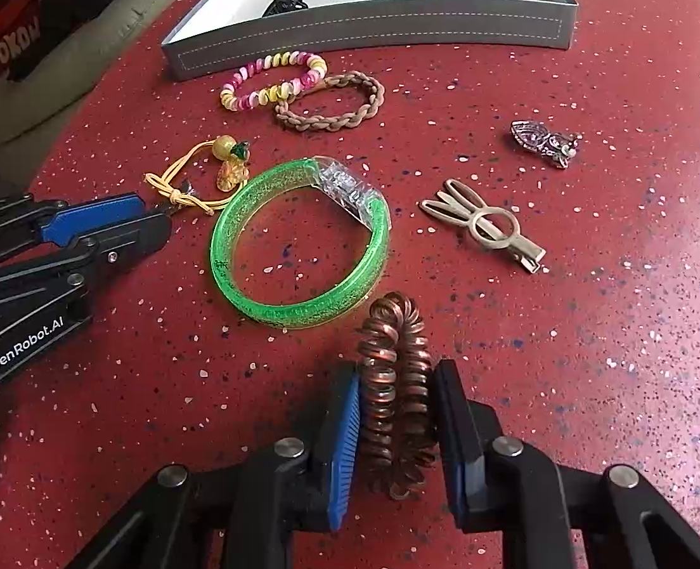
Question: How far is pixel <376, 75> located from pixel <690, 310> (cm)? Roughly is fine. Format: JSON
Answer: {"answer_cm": 21}

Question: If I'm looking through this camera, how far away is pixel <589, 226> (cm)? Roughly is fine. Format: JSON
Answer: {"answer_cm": 14}

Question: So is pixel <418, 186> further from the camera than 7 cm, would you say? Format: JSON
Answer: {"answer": true}

